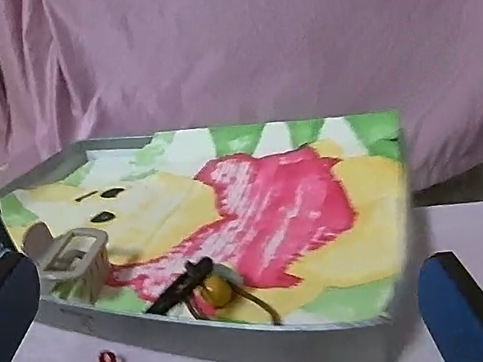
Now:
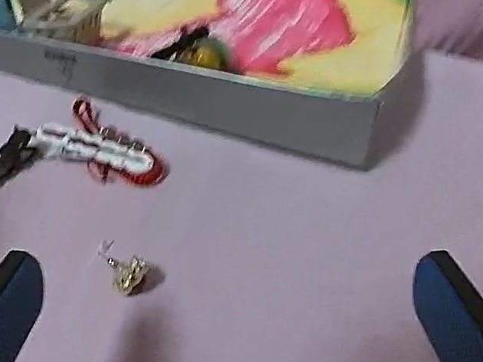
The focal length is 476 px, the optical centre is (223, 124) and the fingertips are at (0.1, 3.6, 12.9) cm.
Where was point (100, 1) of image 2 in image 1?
[101, 238]
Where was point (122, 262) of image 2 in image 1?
out of view
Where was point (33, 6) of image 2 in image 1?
[38, 251]
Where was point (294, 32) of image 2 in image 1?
[296, 224]
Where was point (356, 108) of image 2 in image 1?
[366, 331]
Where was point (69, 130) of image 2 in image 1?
out of view
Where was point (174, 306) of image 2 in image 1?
out of view
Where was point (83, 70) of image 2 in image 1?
[100, 323]
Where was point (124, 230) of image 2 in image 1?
out of view
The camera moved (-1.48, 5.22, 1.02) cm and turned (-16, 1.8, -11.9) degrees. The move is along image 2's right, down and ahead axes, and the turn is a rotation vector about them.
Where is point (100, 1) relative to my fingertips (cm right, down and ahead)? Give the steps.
Same point in image 1: (101, 238)
Lens distortion: too large to triangulate
Depth by eye ≈ 30.8 cm
Right of the camera ≈ -8.3 cm
Down from the camera ≈ -8.4 cm
From the fingertips = (right, down, depth) − fingertips = (-8.3, -8.4, 30.8) − (0.1, 3.6, 12.9) = (-8.4, -12.0, 17.9) cm
Would closing now pinch that exact spot? no
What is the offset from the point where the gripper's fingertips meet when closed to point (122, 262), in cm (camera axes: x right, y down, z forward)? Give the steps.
Same point in image 1: out of view, so can't triangulate
Depth by eye ≈ 16.5 cm
Right of the camera ≈ -3.7 cm
Down from the camera ≈ 5.0 cm
From the fingertips = (right, down, depth) − fingertips = (-3.7, 5.0, 16.5) − (0.1, 3.6, 12.9) = (-3.8, 1.4, 3.6) cm
Would closing now pinch that exact spot? no
